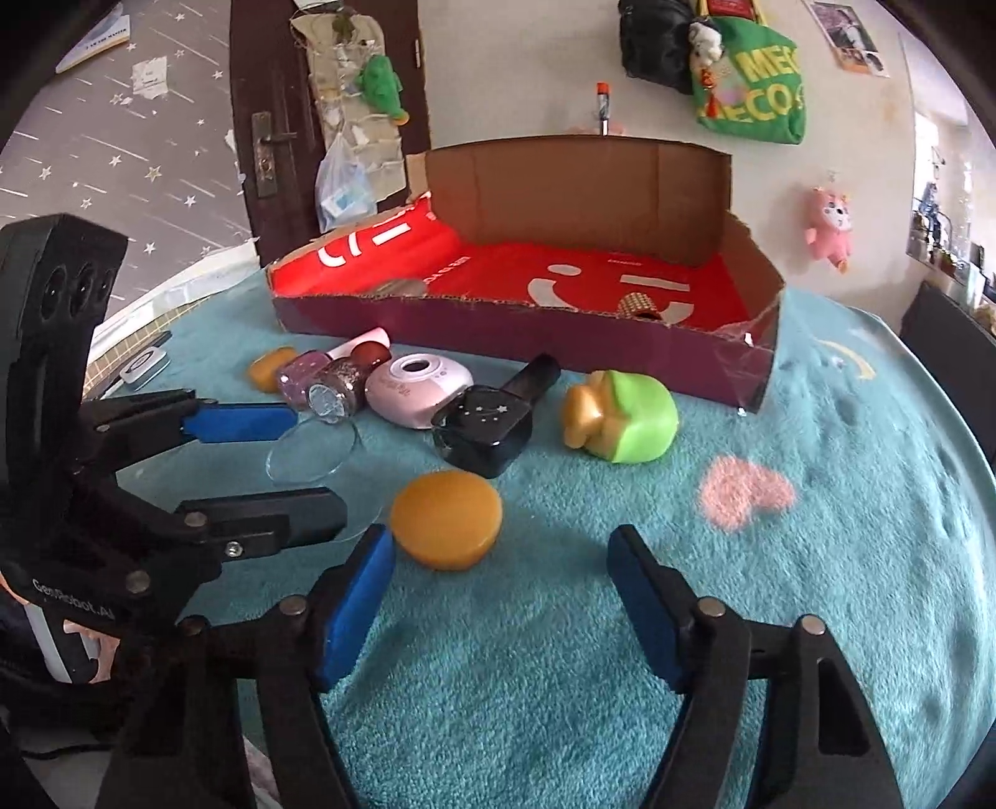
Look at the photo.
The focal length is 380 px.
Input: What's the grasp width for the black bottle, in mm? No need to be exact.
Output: 34 millimeters.
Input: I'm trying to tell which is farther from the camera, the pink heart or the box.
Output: The box.
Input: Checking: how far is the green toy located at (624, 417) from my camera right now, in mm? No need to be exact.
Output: 137 millimeters.
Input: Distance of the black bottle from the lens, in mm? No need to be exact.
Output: 149 millimeters.
